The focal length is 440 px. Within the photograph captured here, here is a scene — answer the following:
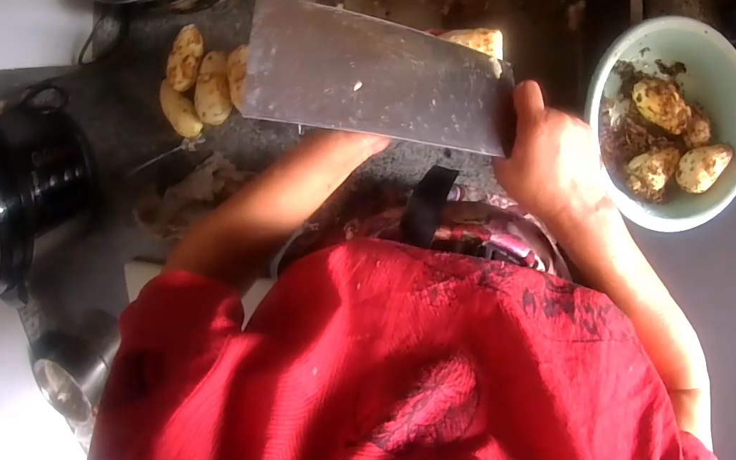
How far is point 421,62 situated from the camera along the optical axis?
30.7 centimetres

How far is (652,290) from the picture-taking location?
32.2cm

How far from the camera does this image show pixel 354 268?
10.64 inches

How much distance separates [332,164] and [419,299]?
0.466ft

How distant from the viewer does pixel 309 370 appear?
0.690 feet

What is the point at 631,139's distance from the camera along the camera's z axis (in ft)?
1.740

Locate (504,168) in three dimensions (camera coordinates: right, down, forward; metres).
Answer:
(0.108, -0.049, 0.335)

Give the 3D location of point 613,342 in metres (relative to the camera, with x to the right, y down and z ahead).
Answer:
(0.173, 0.083, 0.271)

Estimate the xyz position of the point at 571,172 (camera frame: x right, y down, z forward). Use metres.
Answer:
(0.160, -0.046, 0.318)

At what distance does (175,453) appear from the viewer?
0.156 meters

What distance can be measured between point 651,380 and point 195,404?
0.300m

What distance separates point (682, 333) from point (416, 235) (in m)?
0.262

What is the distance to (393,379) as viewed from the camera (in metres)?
0.222

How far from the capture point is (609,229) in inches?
12.56

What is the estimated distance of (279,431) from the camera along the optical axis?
0.183 metres
